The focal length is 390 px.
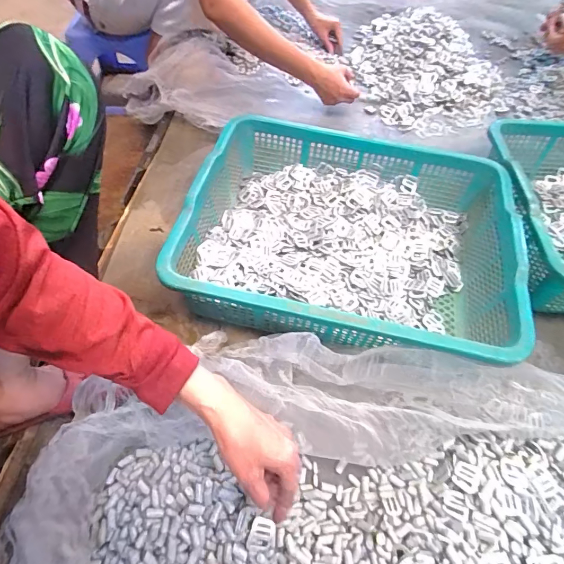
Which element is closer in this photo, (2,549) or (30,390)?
(2,549)

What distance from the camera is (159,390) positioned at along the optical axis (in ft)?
1.085

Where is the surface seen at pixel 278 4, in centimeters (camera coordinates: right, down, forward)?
(-1.0, -84.2, 119.2)

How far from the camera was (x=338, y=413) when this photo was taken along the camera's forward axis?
44.2cm

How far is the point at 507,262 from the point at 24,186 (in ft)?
1.976

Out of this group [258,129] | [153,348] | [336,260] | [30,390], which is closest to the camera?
[153,348]

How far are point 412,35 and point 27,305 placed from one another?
1.166 m

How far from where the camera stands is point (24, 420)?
1.509ft

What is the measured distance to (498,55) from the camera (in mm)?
1255

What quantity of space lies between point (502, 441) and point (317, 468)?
0.757 feet

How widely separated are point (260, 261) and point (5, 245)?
0.350 meters

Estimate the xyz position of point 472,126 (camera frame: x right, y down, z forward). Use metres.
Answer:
(0.470, -0.382, 0.968)

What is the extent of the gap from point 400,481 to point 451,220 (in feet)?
1.559

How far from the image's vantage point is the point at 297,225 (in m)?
0.637

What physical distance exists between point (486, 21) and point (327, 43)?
0.673m

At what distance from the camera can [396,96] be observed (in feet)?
3.229

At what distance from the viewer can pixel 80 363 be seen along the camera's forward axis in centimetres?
32.8

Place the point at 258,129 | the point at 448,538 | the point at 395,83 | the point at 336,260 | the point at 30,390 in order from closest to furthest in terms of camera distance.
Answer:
the point at 448,538, the point at 30,390, the point at 336,260, the point at 258,129, the point at 395,83

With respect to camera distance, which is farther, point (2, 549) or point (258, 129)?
point (258, 129)

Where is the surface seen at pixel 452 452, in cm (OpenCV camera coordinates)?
(20.6, 20.6, 47.4)

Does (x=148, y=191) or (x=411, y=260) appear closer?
(x=411, y=260)

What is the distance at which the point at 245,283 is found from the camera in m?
0.542

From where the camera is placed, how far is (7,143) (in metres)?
0.316
